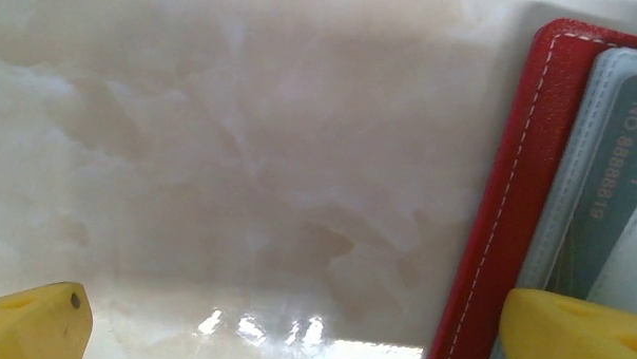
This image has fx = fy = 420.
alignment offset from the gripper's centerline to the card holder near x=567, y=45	right by 5.8 cm and up by 5.4 cm
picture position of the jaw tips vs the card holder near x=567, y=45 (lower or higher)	lower
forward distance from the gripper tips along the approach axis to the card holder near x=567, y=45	2.1 cm
